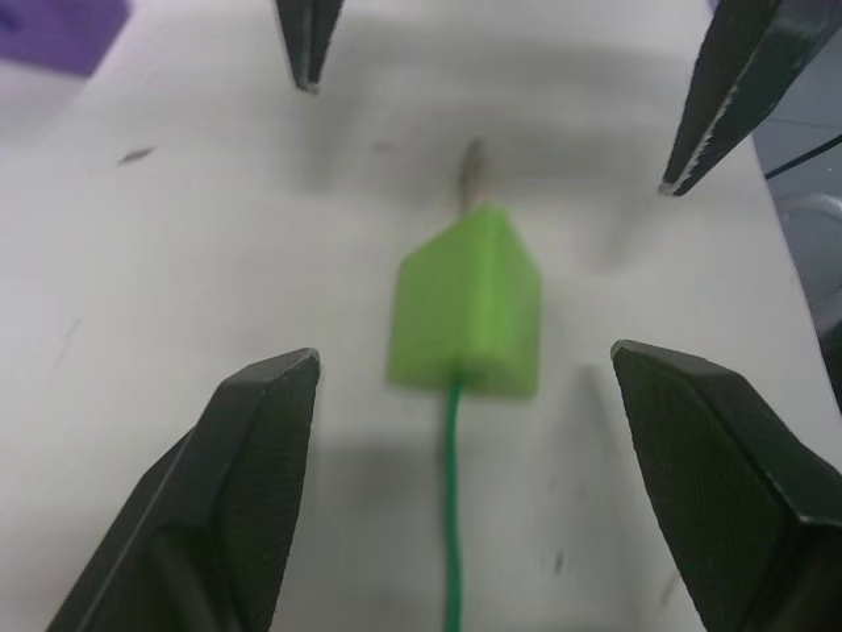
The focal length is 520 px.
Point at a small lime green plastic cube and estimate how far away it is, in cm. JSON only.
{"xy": [470, 307], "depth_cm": 9.5}
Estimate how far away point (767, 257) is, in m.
0.131
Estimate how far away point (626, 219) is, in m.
0.135
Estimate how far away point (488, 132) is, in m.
0.145
